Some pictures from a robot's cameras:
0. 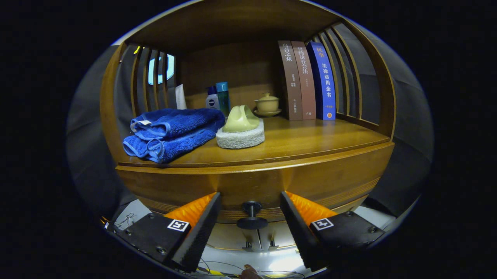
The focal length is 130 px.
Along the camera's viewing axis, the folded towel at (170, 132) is fifteen centimetres out.
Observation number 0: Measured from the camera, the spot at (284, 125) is twenty-six centimetres away.
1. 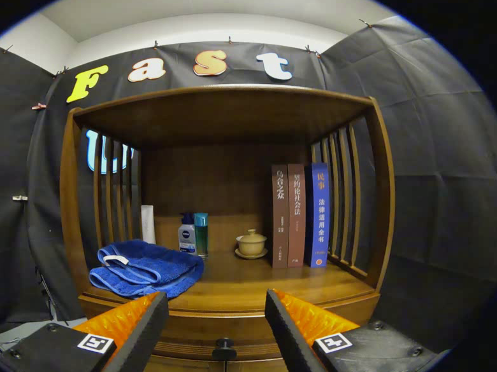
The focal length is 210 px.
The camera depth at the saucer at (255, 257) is fifty-one centimetres.
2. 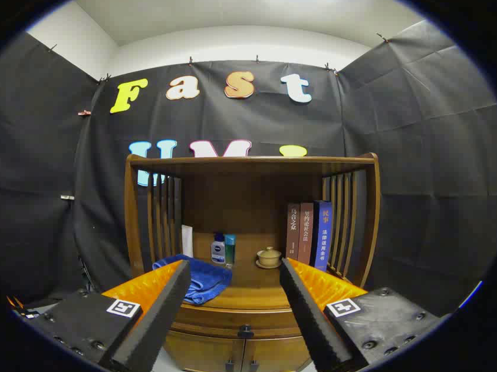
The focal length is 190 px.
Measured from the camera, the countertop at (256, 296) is forty-two centimetres away.
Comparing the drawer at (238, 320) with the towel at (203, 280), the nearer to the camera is the drawer.
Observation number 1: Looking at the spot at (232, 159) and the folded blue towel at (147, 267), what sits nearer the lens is the folded blue towel at (147, 267).
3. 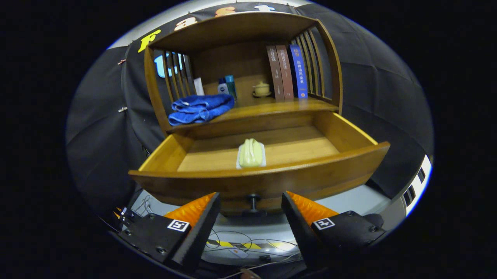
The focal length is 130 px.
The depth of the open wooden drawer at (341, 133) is twenty-eight centimetres.
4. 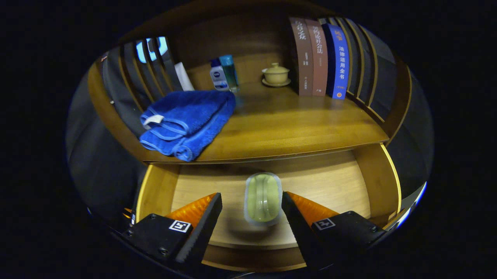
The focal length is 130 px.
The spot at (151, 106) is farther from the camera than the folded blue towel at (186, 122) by three centimetres.
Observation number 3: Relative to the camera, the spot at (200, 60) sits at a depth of forty-seven centimetres.
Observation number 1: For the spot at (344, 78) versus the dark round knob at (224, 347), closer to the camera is the dark round knob at (224, 347).
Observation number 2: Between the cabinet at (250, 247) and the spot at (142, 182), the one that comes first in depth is the cabinet at (250, 247).
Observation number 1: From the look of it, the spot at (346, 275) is thirty-six centimetres from the camera.
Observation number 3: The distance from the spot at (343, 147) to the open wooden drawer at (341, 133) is four centimetres.
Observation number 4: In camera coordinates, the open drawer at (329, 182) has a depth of twenty-four centimetres.
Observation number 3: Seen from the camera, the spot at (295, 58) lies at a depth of thirty-four centimetres.
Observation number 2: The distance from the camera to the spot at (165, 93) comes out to one hundred eleven centimetres.
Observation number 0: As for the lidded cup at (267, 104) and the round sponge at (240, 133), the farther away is the lidded cup.
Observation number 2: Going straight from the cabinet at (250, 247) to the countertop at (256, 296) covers twenty-nine centimetres.
